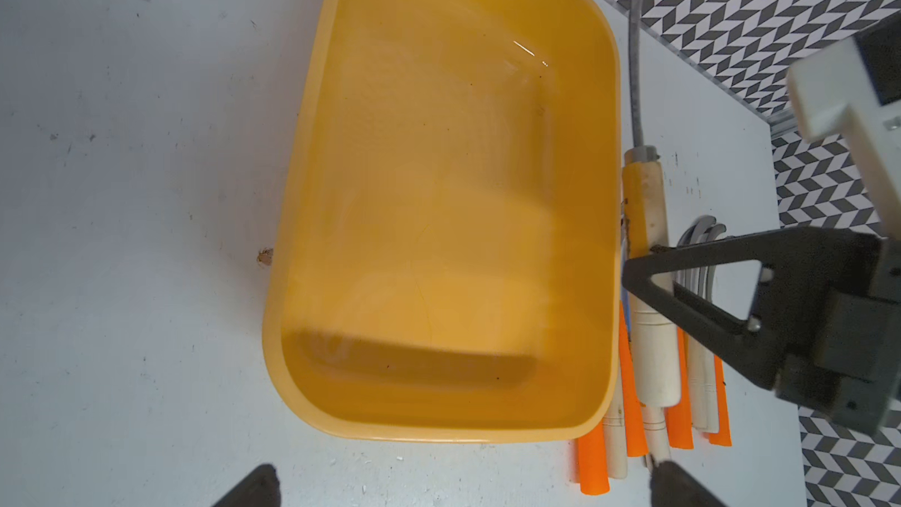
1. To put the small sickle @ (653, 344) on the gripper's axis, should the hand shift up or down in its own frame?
down
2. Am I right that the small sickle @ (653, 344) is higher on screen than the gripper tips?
yes
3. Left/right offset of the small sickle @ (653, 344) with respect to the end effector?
12.4 centimeters to the right
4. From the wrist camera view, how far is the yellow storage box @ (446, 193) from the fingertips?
around 24.2 centimeters
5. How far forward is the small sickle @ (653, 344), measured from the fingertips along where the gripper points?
around 10.7 centimeters
